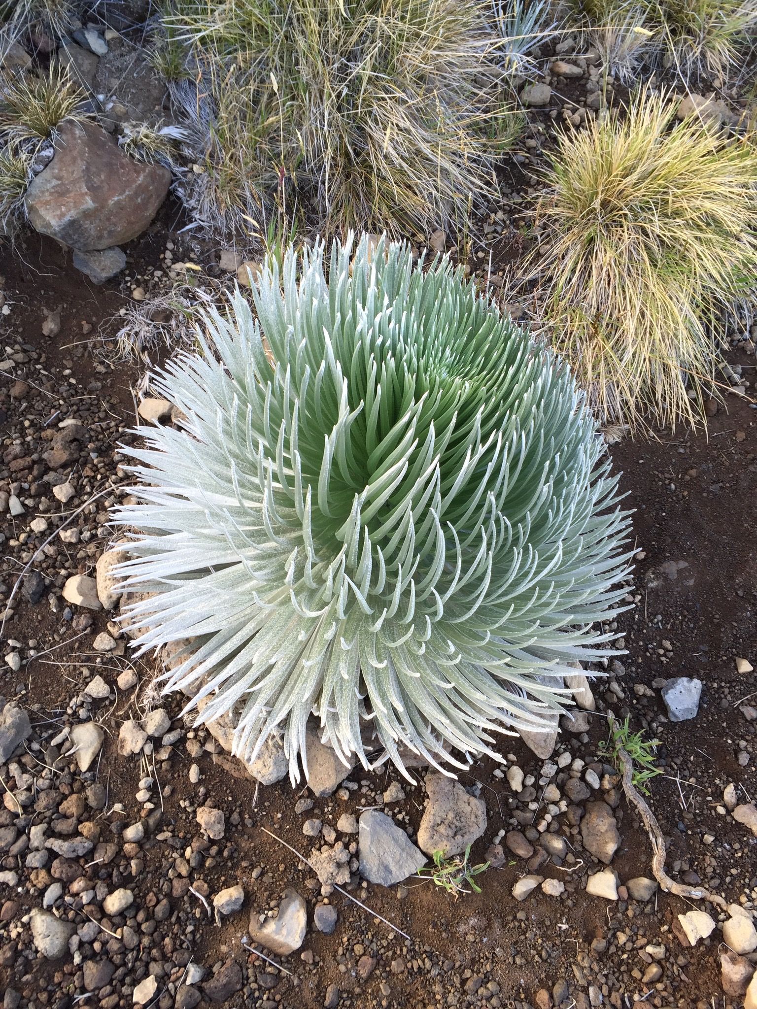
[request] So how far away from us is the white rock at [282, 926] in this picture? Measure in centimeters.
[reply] 76.3
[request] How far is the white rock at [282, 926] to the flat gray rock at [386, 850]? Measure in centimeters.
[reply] 11.5
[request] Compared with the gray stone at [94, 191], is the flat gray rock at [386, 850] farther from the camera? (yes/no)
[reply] no
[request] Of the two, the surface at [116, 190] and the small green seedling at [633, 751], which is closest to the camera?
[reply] small green seedling at [633, 751]
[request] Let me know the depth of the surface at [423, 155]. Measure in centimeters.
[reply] 130.6
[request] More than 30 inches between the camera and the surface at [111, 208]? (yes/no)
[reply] yes
